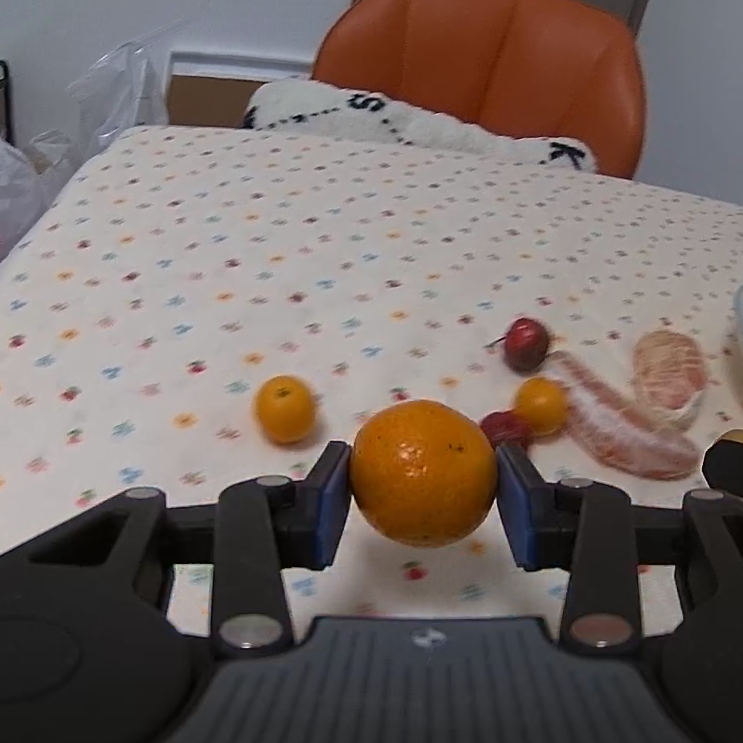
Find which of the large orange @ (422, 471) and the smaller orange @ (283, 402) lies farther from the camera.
The smaller orange
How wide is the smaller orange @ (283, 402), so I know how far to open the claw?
2.3 cm
